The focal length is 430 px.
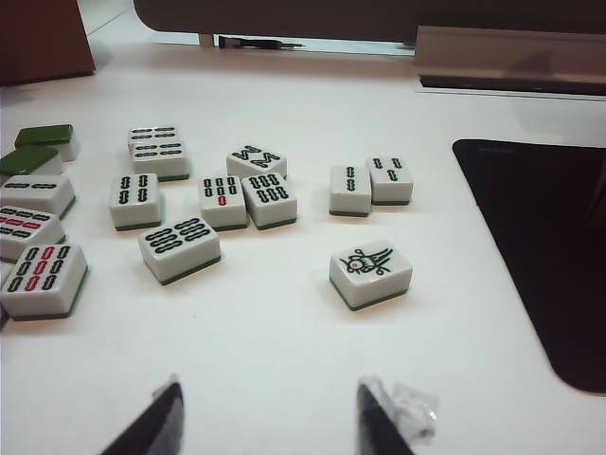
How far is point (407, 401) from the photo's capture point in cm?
22.0

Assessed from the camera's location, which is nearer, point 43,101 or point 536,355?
point 536,355

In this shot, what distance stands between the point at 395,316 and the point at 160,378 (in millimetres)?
138

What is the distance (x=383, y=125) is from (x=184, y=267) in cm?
29.4

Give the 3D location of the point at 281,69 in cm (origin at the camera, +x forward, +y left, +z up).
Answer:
(61.2, 4.2, 22.6)

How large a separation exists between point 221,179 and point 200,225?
2.32 inches

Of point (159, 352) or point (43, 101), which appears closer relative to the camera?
point (159, 352)

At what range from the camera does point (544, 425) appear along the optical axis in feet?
0.697

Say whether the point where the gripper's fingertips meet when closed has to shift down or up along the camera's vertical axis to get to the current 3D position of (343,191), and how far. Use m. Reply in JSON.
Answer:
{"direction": "up", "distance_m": 0.066}

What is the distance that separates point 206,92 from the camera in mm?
534

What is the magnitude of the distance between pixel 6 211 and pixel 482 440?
1.068 feet

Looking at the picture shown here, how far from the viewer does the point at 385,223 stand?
336 millimetres

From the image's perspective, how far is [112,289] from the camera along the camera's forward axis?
0.272 m

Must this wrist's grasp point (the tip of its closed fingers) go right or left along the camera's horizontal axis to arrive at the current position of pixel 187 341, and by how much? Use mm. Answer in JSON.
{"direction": "left", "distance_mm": 60}

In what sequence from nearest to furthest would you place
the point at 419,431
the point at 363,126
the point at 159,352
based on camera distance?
1. the point at 419,431
2. the point at 159,352
3. the point at 363,126

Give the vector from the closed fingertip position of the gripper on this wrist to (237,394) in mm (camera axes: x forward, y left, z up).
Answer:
(124, 28, -46)

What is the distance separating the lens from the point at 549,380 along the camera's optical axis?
0.232m

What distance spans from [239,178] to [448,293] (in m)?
0.178

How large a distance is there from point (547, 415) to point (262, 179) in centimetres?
23.9

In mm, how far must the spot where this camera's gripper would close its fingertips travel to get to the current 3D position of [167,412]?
22

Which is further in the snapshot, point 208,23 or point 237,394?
point 208,23

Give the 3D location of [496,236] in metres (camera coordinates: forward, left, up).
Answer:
(0.325, -0.140, -0.006)

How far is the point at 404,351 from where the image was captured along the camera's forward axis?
24.4cm

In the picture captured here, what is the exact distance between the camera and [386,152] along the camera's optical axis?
1.412 feet

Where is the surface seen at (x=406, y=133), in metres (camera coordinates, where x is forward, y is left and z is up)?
(0.466, -0.104, 0.103)

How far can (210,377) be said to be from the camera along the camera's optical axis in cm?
22.6

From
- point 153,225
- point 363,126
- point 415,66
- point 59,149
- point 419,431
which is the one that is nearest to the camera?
point 419,431
